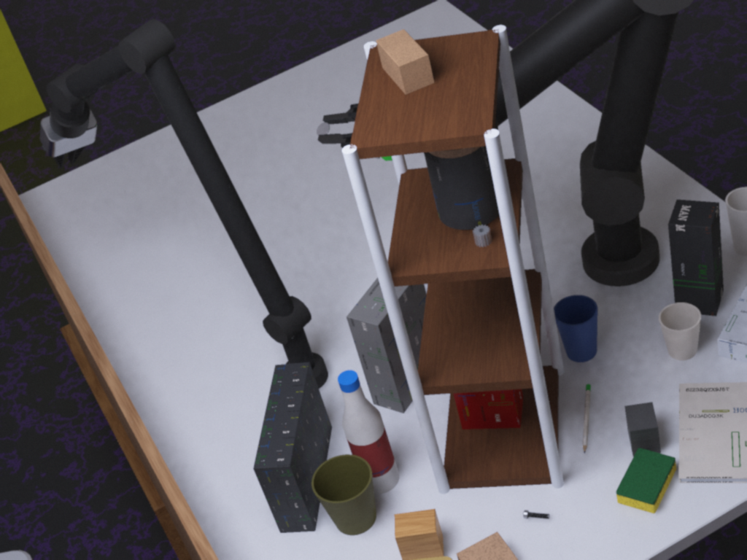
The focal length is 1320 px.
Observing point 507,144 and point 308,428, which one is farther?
point 507,144

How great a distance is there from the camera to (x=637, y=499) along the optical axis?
1.891 m

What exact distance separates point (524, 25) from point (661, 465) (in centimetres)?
262.1

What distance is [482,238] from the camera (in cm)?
172.4

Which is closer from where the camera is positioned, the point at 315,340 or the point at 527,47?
the point at 527,47

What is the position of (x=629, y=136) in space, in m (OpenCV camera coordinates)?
(0.405, -0.227, 2.079)

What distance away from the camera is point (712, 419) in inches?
78.24

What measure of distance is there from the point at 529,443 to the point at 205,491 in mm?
525

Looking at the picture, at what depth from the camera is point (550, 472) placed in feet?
6.395

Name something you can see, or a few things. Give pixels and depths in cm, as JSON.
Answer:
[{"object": "box", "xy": [405, 61], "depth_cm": 162.9}, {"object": "block", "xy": [419, 534], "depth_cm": 187.8}]

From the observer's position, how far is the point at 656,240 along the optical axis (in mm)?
2279

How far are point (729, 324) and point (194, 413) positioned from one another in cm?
90.0

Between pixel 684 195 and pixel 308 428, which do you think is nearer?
pixel 308 428

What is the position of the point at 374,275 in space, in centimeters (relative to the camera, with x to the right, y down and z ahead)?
(0.2, -0.9, 242.2)

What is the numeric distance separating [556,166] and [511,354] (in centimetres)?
76.4

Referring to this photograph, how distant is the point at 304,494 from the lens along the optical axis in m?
1.965

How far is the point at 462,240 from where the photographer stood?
1752mm

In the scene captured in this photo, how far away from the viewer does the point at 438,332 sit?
6.359 ft
